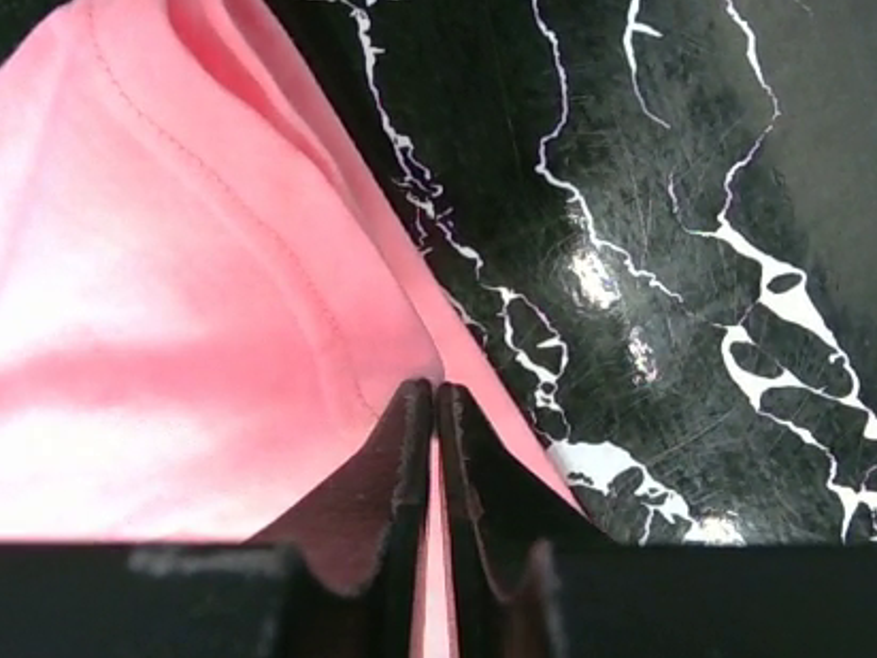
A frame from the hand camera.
Q: Still short of the pink cloth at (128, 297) after the jaws advance 0.019 m straight ahead?
A: Yes
Q: quick check: the pink cloth left or right of the tool tip
A: Left
